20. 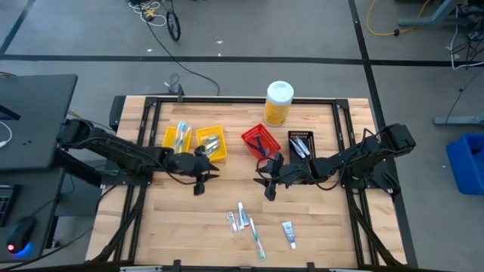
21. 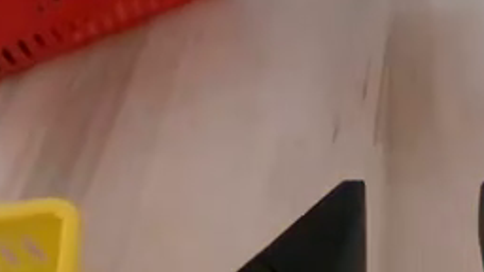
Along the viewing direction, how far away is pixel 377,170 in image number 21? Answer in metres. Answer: 0.237 m
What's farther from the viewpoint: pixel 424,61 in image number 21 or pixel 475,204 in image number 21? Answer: pixel 424,61 in image number 21
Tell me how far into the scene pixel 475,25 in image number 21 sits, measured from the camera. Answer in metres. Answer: 0.268 m
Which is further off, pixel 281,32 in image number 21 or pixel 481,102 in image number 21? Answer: pixel 281,32 in image number 21
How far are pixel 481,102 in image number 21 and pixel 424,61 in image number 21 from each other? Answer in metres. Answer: 0.032 m
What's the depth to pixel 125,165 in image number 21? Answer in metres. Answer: 0.257 m
